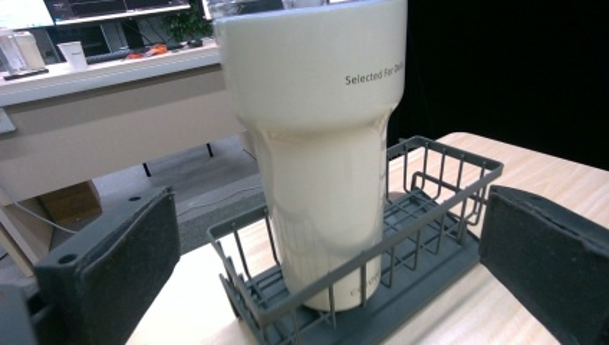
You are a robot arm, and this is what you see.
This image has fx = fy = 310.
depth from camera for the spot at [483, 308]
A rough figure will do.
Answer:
0.26m
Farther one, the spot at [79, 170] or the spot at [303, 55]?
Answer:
the spot at [79, 170]
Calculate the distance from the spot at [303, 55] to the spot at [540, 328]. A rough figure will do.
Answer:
0.27m
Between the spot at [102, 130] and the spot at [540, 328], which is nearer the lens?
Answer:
the spot at [540, 328]
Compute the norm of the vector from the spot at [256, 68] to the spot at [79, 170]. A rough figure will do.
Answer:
1.46m
